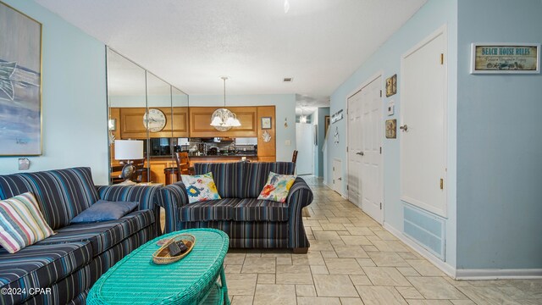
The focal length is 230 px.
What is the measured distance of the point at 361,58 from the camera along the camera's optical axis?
3.62m

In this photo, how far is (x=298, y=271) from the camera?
6.82 ft

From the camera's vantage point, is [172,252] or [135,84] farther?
[135,84]

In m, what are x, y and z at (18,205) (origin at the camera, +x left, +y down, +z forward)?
(1.72, 0.36, 1.56)

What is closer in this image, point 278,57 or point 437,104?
point 437,104

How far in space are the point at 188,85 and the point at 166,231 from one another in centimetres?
351

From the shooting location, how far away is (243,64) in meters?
3.82

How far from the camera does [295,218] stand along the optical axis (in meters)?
2.39

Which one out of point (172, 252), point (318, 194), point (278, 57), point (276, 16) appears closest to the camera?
point (172, 252)

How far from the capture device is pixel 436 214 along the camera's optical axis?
2.12m

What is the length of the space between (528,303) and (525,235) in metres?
0.57

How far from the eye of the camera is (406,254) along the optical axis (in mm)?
2373

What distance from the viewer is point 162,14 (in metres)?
2.39

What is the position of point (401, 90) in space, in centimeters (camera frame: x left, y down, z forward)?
(-151, -72, 264)

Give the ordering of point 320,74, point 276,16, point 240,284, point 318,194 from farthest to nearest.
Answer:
point 318,194 → point 320,74 → point 276,16 → point 240,284

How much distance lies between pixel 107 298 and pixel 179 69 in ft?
12.4

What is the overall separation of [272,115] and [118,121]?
3.40 meters

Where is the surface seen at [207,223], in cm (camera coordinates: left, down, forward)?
(68, 76, 247)

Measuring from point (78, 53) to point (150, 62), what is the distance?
3.82 ft

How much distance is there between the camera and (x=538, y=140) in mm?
1888

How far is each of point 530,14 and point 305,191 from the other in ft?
7.87

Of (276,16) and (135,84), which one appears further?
(135,84)

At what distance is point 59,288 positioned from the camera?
134 centimetres
